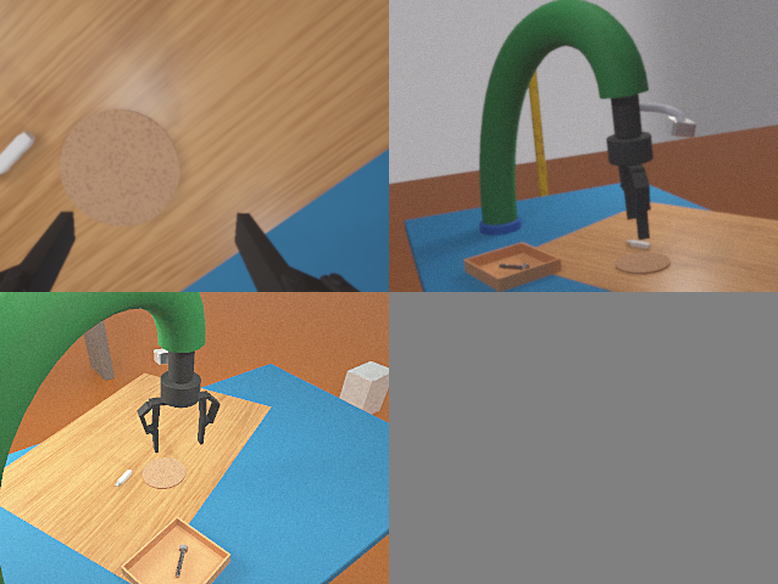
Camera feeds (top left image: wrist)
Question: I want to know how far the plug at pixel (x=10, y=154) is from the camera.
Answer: about 0.207 metres

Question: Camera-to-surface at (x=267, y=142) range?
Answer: about 0.230 metres

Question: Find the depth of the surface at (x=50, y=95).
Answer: about 0.211 metres

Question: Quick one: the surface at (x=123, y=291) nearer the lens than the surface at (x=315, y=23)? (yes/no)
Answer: no

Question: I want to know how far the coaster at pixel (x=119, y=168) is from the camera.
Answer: about 0.222 metres

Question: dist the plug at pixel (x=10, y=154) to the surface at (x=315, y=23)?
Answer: about 0.239 metres

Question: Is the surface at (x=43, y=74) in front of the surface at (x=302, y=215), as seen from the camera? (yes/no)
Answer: yes

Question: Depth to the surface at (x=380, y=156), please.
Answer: about 0.238 metres

